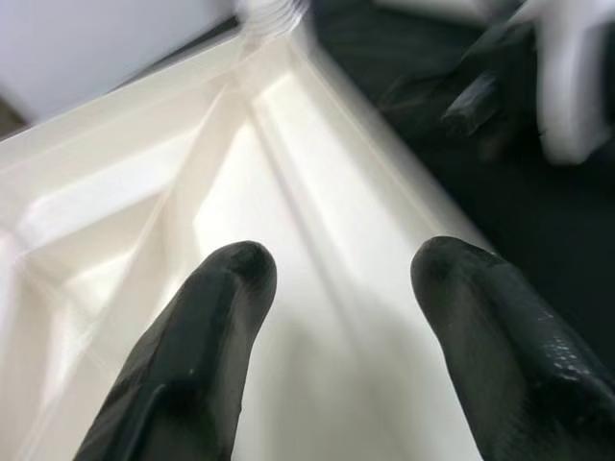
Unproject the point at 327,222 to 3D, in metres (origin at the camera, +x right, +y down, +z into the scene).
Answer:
(0.009, -0.004, 0.192)

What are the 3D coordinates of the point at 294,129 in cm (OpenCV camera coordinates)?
(-0.9, -6.5, 24.9)

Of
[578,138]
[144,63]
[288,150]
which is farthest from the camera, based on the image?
[144,63]

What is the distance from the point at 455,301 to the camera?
0.252ft

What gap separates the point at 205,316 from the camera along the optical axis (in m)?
0.064

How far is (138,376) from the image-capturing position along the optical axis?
0.189 feet

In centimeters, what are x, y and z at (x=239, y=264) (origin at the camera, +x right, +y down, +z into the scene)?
(-1.4, 0.7, 8.1)

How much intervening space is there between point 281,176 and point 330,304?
93 mm

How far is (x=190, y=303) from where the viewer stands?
67 mm

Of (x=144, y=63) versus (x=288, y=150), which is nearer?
(x=288, y=150)

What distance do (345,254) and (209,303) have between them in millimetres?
114

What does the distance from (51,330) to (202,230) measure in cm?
8.9

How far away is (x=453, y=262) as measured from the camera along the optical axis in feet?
0.259

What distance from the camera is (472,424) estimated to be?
7.1 centimetres

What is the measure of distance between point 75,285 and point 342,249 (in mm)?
148

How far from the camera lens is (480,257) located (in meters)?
0.076

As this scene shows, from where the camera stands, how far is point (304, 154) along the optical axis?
231 mm

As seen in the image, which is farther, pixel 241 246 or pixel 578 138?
pixel 578 138

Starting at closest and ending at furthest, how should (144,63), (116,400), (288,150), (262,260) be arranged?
(116,400) → (262,260) → (288,150) → (144,63)

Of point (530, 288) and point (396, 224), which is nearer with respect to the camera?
point (530, 288)

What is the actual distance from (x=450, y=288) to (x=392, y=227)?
9.8 cm

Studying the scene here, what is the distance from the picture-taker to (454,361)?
0.079 m

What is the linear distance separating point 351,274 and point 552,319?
0.359 ft
